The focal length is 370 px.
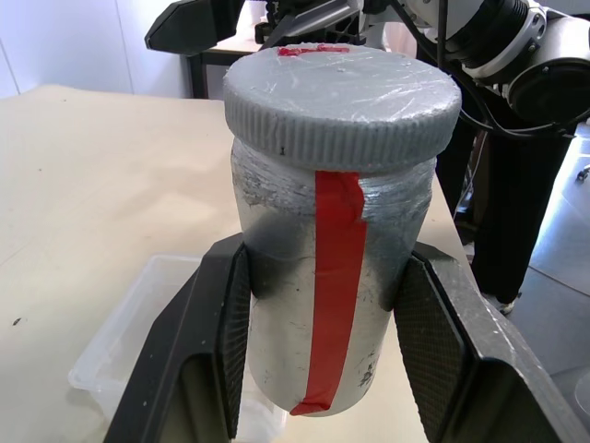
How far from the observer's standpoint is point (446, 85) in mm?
72

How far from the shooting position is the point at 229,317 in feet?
0.216

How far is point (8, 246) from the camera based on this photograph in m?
0.318

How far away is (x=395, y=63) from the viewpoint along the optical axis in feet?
0.277

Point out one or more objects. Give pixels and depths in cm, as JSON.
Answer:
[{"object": "lid", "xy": [341, 92], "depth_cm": 6.6}]

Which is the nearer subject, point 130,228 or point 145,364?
point 145,364

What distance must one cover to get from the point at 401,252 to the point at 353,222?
16mm

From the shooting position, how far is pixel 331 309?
8.0 centimetres

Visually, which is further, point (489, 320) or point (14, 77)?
point (14, 77)

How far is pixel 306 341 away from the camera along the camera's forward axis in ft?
0.287

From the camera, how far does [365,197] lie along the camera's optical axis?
0.065 meters

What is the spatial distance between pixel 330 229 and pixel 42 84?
34.56 inches

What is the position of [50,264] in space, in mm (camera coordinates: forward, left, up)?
(298, 203, -35)

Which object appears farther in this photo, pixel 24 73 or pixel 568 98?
pixel 24 73

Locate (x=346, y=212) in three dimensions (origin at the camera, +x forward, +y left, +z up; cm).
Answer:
(6.6, -0.9, 0.2)

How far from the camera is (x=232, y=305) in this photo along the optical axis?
69 mm

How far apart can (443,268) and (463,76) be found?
303 mm

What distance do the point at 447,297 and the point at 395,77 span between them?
45 millimetres
